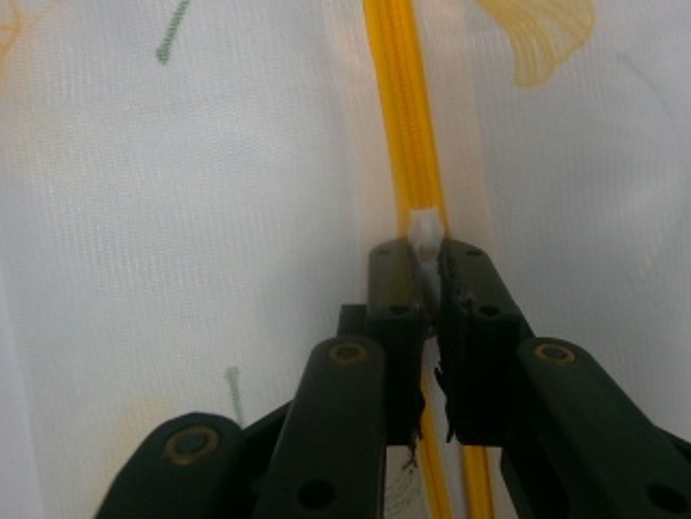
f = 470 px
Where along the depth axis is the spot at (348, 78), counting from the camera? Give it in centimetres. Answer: About 9.4cm.
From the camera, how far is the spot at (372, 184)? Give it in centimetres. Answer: I'd estimate 9.8cm.
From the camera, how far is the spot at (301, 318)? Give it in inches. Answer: Close to 4.1in.
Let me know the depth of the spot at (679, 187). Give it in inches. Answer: Depth: 4.4in.
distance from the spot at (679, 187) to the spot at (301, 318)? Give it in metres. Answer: Straight line: 0.099m.
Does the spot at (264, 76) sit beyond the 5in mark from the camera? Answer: No.
